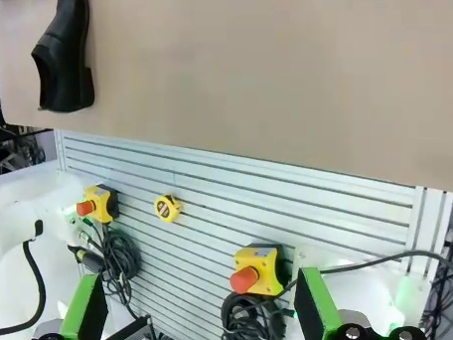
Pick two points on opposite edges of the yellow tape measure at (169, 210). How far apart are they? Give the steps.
Actual size ≈ 5.8 cm
Endpoints: (157, 198), (176, 217)
Size in the image = √((176 − 157)² + (217 − 198)²) = 27 px
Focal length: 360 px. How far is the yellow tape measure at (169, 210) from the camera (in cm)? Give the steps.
Depth = focal length × actual size ÷ size in the image = 360 × 5.8 ÷ 27 = 77.3 cm
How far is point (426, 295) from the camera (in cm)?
44.9
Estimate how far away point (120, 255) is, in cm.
96.9
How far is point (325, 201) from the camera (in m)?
0.547
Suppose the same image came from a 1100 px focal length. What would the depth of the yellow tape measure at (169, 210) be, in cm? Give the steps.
Depth = focal length × actual size ÷ size in the image = 1100 × 5.8 ÷ 27 = 236.3 cm
